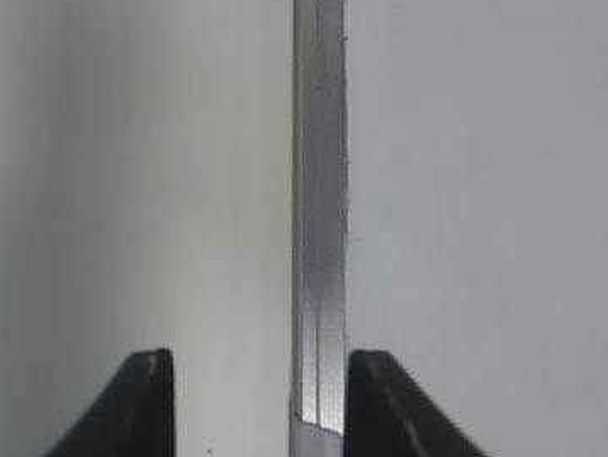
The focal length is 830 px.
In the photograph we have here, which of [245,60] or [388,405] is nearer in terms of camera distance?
[388,405]

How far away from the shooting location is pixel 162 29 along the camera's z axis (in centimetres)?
32.5

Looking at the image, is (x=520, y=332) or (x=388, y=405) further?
(x=520, y=332)

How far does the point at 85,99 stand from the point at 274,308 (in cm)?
11.0

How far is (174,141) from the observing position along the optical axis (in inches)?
12.67

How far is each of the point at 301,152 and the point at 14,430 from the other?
0.151 meters

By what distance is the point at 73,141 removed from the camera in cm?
31.8

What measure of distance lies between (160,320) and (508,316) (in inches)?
5.19

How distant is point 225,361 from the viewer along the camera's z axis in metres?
0.318

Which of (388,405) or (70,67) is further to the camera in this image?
(70,67)

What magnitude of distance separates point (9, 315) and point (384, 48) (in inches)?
7.02

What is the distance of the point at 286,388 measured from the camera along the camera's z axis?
0.319 metres

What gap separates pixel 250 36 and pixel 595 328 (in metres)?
0.173

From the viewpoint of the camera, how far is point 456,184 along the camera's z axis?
32.9 cm

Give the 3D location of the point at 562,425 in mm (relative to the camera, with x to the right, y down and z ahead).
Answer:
(95, 73, 326)

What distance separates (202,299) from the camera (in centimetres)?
31.8

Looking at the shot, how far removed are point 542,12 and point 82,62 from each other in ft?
0.599

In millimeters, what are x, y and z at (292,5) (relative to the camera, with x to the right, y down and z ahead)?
(-4, -89, 330)

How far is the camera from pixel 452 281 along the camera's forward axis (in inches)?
12.84

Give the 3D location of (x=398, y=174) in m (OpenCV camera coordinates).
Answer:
(0.036, -0.021, 0.327)

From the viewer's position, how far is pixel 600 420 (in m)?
0.328
